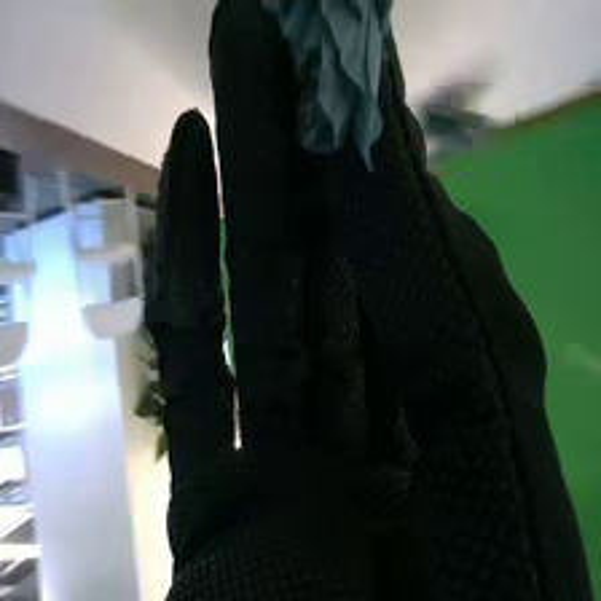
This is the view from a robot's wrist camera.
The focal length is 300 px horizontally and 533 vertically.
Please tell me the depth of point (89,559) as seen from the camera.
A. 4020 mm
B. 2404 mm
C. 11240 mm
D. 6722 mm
B

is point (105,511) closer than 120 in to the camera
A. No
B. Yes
B

